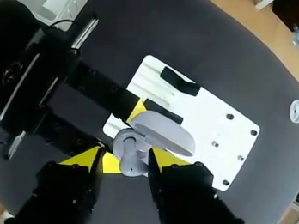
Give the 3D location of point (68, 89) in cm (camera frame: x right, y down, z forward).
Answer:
(-14.3, -3.8, 29.8)

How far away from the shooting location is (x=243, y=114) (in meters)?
0.354

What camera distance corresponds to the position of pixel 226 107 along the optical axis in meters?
0.337

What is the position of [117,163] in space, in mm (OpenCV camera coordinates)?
(-23, 39, 130)

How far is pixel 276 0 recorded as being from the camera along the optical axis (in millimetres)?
1129

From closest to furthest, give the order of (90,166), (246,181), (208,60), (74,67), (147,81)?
(90,166), (74,67), (147,81), (208,60), (246,181)

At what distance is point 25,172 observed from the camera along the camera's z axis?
29.5 cm

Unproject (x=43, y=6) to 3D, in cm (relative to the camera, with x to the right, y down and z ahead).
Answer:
(-21.6, -21.2, 27.9)

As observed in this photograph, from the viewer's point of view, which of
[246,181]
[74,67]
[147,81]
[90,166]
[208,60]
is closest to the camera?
[90,166]

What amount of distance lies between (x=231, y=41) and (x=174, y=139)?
321 mm

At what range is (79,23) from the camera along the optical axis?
29.1cm

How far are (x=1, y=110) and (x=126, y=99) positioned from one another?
0.090 metres

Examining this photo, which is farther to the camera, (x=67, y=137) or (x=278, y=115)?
(x=278, y=115)

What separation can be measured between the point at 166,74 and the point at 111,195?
24.9 cm

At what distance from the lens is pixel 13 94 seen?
95 millimetres

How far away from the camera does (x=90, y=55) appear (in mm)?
299

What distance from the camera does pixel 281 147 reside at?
38.3cm

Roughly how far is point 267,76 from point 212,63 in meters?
0.159

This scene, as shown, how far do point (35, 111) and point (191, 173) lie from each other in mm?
105

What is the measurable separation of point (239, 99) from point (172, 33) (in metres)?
0.192

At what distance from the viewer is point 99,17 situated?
295 mm

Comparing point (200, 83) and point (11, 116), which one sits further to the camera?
point (200, 83)
